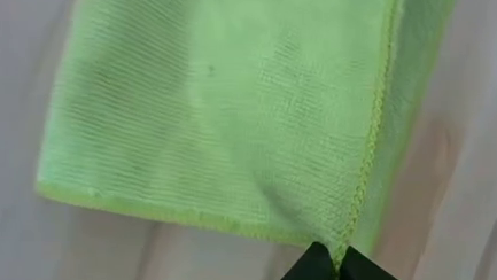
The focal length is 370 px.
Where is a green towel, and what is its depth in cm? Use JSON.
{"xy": [239, 87], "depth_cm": 14.4}
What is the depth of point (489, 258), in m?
0.227
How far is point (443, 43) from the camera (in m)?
0.189
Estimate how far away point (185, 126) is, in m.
0.143
